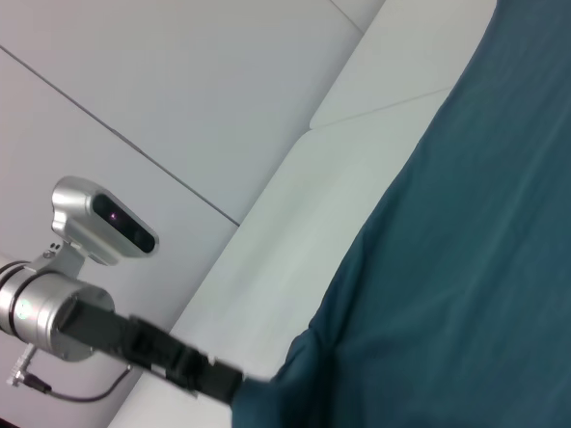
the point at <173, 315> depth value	37 in
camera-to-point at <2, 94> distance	32 in
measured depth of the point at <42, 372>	33 in
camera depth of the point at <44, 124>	33 in
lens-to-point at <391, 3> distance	40 in
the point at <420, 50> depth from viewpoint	30 in
